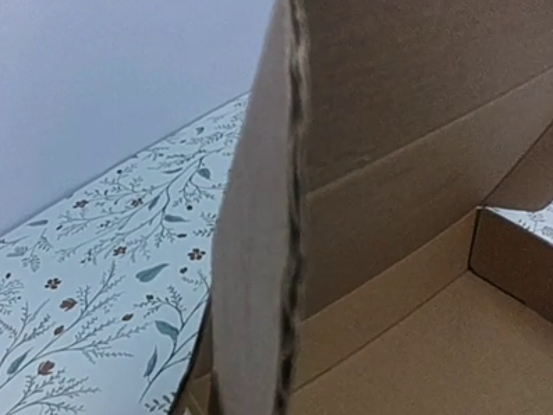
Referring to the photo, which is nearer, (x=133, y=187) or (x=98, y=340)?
(x=98, y=340)

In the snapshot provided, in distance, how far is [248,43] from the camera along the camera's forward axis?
768mm

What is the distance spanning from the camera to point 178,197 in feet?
1.731

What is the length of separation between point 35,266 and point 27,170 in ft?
0.439

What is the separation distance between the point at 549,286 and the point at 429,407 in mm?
129

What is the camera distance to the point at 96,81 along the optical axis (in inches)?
21.86

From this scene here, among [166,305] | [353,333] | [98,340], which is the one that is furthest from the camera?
[166,305]

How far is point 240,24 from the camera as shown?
0.740 m

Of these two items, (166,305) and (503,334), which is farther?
(166,305)

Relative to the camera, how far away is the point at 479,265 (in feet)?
1.198

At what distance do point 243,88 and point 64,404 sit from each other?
604mm

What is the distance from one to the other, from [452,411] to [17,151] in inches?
19.94

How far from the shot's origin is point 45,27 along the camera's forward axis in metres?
0.476

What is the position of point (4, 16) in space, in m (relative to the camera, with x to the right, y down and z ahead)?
(-0.292, -0.214, 0.432)

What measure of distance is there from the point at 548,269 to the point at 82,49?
541mm

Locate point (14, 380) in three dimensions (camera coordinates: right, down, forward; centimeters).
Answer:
(-20.1, 13.8, 31.5)

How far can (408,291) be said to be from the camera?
1.082 ft

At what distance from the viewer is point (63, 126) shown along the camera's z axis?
1.749ft

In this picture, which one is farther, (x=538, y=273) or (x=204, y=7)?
(x=204, y=7)

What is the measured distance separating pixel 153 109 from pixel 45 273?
0.303m

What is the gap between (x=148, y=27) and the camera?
0.597 m

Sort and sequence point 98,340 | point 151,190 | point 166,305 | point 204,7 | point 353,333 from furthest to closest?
point 204,7 > point 151,190 > point 166,305 > point 98,340 > point 353,333

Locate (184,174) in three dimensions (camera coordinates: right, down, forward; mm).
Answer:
(-112, -40, 570)
